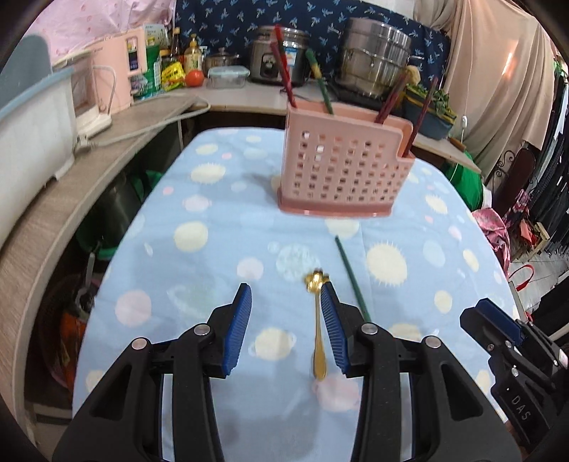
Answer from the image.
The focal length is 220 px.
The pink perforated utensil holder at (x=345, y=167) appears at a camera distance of 26 cm.
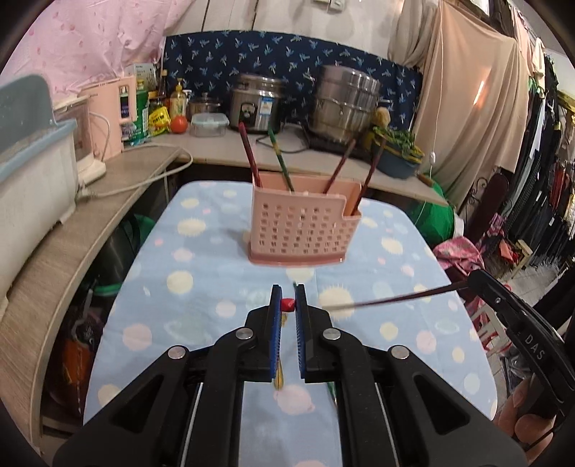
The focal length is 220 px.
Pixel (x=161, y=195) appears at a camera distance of 65 cm.
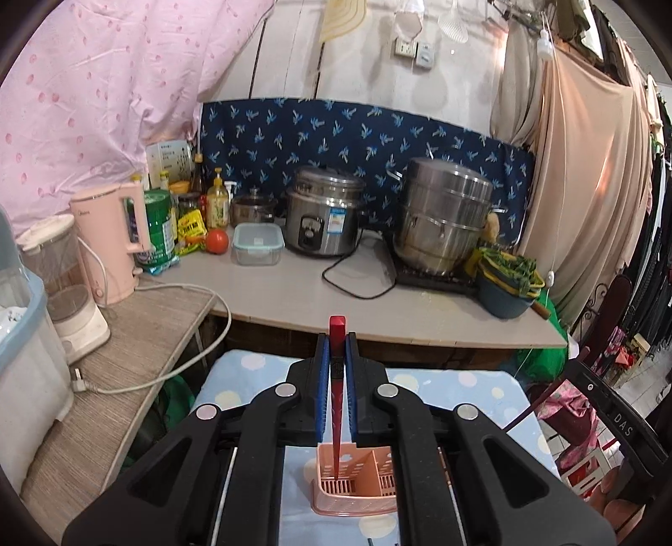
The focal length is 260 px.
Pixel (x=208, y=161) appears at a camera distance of 93 cm.
